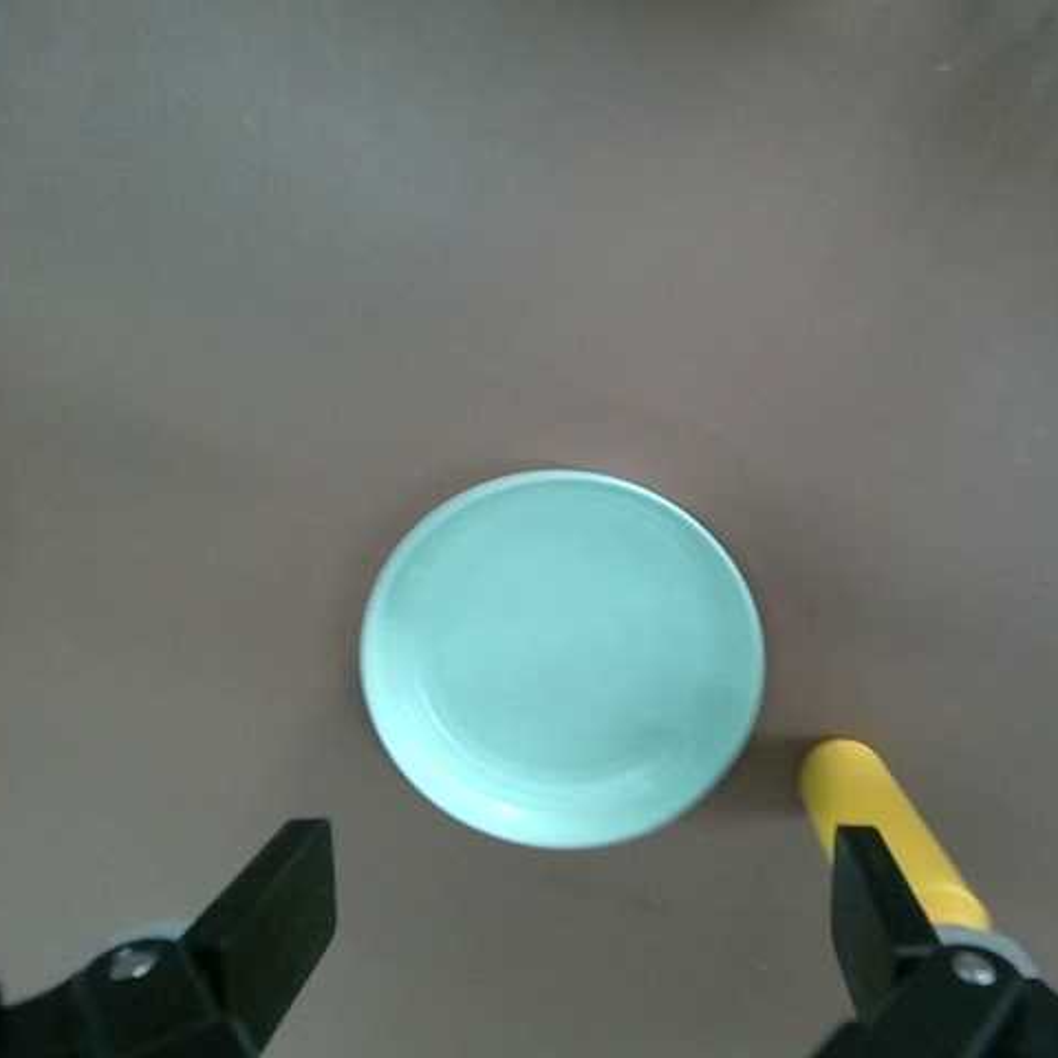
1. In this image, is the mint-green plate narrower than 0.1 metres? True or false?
False
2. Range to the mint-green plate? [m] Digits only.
0.451
